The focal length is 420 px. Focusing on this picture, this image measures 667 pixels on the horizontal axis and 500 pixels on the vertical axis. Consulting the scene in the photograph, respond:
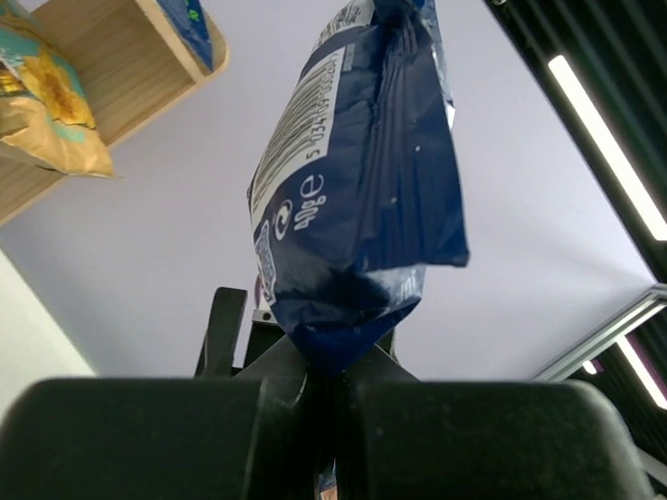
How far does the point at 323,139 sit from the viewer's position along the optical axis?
0.287ft

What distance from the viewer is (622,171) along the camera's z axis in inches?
82.84

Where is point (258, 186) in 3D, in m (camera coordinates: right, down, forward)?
(-0.019, -0.016, 0.104)

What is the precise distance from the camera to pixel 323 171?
83mm

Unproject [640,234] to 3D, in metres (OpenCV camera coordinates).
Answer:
(1.706, -0.087, 2.300)

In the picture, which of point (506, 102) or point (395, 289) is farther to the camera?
point (506, 102)

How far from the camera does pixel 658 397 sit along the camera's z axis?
10.696 ft

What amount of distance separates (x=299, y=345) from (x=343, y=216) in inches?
1.15

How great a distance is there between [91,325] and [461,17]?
34.11 inches

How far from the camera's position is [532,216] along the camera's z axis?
2.559ft

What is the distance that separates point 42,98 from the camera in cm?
42.7

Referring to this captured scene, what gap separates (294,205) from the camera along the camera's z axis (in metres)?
0.09

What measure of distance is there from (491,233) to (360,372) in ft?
2.48

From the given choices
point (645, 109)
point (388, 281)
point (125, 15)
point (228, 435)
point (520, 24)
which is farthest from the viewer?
point (520, 24)

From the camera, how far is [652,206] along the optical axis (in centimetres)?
209.6

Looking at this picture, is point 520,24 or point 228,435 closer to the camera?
point 228,435

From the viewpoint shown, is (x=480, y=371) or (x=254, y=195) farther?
(x=480, y=371)

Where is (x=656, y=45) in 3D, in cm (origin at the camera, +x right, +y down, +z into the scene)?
(129.4, -81.7, 167.1)

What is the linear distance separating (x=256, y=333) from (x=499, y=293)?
61.0 centimetres

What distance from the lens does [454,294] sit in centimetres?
78.5

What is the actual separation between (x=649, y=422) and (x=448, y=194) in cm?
468.2

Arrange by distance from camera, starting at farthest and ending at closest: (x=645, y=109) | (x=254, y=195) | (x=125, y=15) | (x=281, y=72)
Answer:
(x=645, y=109) > (x=281, y=72) > (x=125, y=15) > (x=254, y=195)

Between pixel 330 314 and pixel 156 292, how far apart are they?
76.0 centimetres
